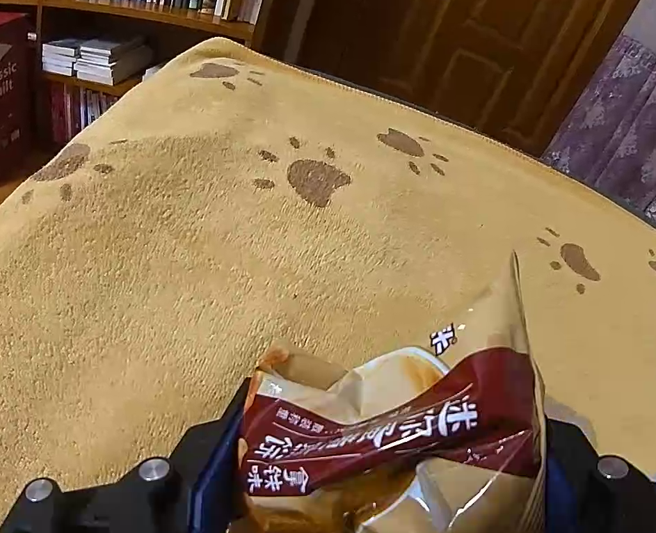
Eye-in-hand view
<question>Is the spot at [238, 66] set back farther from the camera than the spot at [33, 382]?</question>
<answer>Yes.</answer>
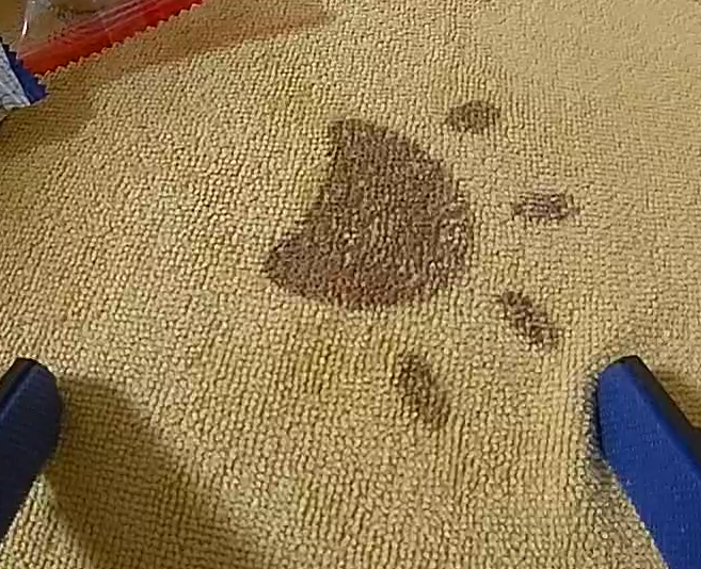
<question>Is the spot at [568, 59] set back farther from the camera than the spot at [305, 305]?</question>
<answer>Yes.</answer>
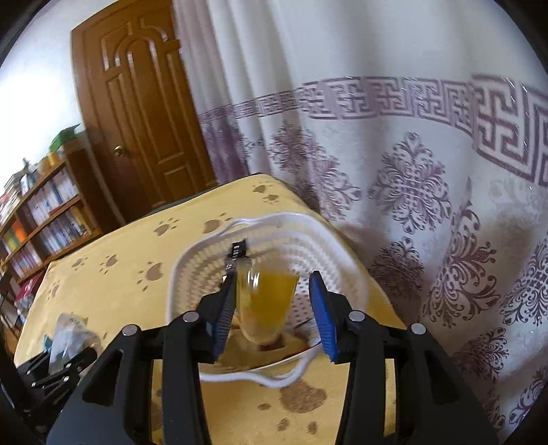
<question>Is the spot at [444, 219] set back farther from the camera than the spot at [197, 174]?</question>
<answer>No.</answer>
